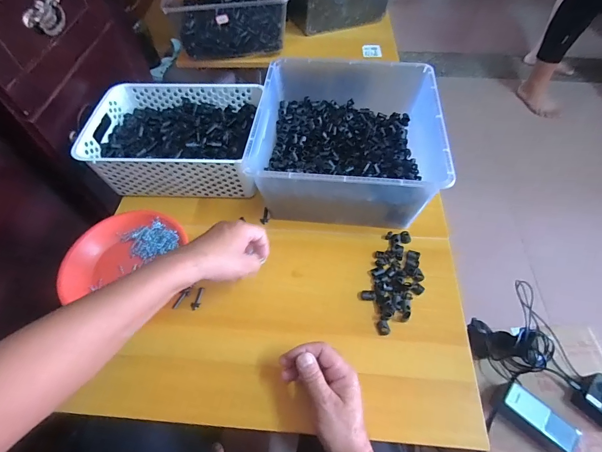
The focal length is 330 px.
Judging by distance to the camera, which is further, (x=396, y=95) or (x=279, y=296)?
(x=396, y=95)

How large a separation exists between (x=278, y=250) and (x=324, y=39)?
734 mm

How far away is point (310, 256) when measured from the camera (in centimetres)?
54.0

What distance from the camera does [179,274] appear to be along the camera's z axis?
0.359m

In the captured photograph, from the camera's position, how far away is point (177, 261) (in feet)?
1.197

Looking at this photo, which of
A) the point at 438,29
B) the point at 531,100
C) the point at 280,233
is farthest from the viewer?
the point at 438,29

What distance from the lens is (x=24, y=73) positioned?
1.558ft

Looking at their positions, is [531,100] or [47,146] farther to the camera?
[531,100]

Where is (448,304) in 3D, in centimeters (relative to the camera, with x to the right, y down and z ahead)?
(21.8, 11.5, 48.3)

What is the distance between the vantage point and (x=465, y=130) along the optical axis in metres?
2.018

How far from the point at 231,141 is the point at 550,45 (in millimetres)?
1655

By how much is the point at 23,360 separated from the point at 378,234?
1.550 ft

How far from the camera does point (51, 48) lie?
51.4 cm

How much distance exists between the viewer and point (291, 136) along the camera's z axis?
64.6 centimetres

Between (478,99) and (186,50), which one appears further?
(478,99)

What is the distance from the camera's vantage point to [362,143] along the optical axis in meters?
0.652

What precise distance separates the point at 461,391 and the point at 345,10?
3.175 feet

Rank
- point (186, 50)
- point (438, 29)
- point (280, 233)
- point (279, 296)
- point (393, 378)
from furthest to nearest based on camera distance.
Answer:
1. point (438, 29)
2. point (186, 50)
3. point (280, 233)
4. point (279, 296)
5. point (393, 378)

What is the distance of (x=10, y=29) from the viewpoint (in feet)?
1.473

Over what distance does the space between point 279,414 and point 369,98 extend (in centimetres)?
57.8

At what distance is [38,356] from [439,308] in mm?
471

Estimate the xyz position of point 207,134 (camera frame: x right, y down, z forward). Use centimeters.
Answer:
(-17.3, -16.9, 60.4)

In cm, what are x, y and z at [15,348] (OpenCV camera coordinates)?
(-23.5, 10.1, 27.0)
